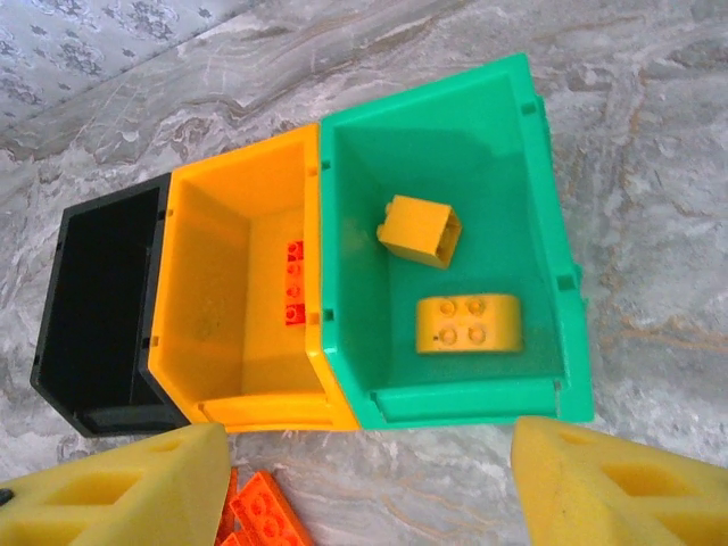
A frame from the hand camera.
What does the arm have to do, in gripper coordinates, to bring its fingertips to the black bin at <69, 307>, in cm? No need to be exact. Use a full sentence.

The gripper should go 23 cm to the left, 10 cm down and 23 cm forward.

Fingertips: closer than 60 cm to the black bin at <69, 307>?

yes

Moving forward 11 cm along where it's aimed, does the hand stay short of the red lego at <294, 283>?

yes

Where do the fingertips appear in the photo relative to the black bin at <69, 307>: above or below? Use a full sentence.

In the photo, the fingertips are below the black bin at <69, 307>.

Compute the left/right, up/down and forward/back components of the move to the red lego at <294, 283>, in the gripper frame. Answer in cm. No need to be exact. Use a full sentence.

Move 5 cm to the left, 7 cm down and 21 cm forward.

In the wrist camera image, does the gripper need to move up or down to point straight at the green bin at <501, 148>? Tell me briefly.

Go up to aim at the green bin at <501, 148>.

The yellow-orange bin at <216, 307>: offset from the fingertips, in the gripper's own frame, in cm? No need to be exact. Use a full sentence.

Go 11 cm to the left, 9 cm down and 21 cm forward.

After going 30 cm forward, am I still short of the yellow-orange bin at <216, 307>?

no

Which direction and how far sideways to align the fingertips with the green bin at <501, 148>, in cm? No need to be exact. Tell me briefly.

I'd say 9 cm to the right.

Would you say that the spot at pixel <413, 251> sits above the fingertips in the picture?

Yes.

